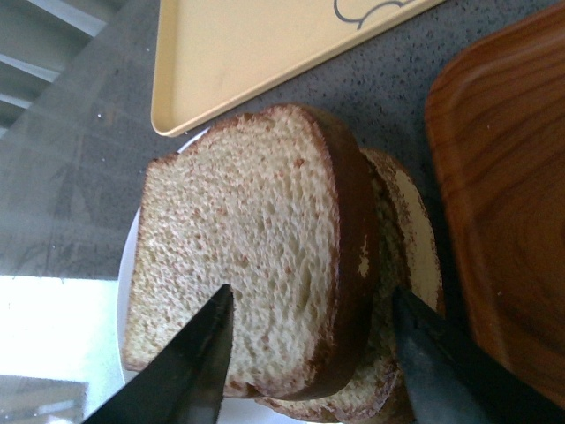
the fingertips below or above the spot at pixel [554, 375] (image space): Above.
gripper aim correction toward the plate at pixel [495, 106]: Right 8 cm / up 4 cm.
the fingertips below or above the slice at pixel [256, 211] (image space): Below.
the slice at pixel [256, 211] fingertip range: 4 cm.
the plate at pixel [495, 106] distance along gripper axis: 8 cm.
